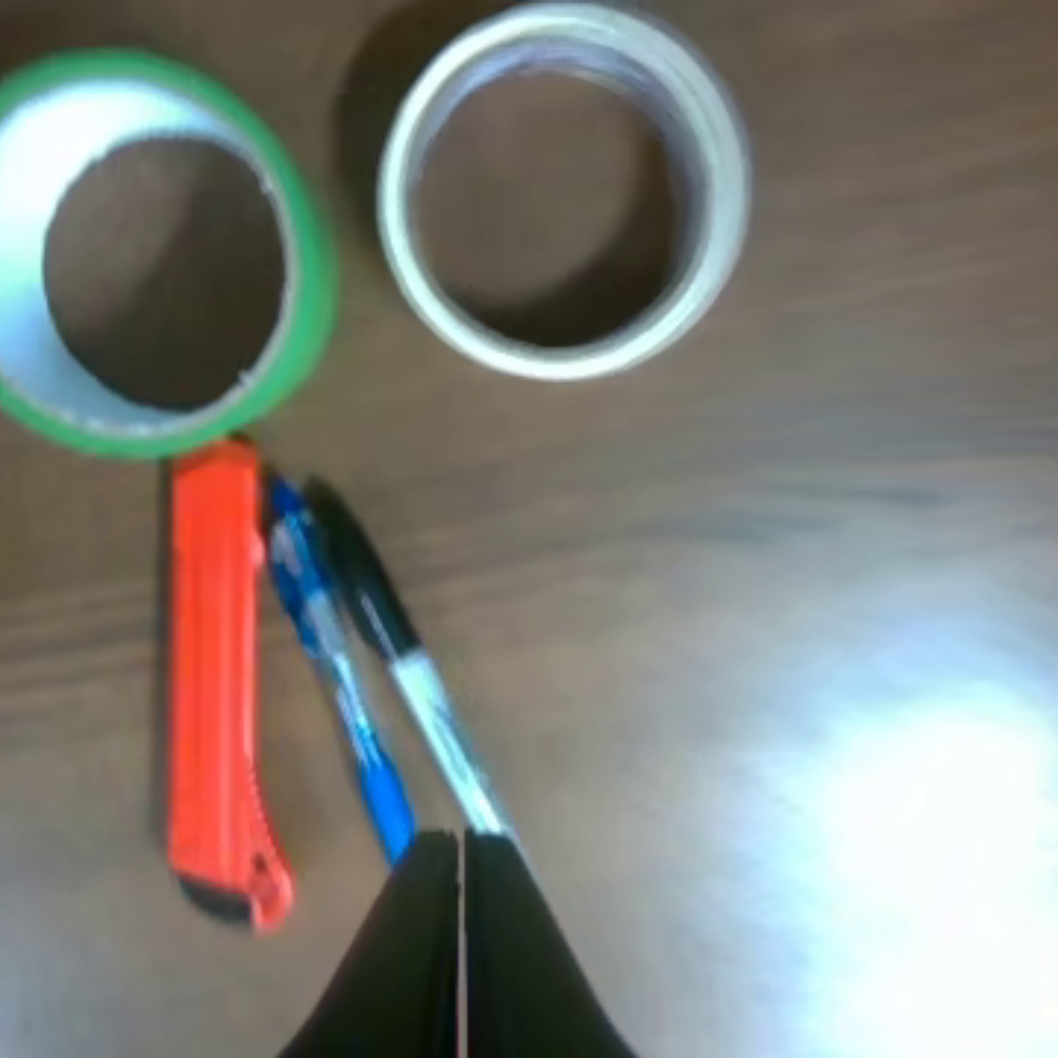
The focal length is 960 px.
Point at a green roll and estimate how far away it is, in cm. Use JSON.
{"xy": [98, 101], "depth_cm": 22.3}
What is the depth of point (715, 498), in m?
0.29
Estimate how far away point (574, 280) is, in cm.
27.3
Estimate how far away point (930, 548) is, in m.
0.29
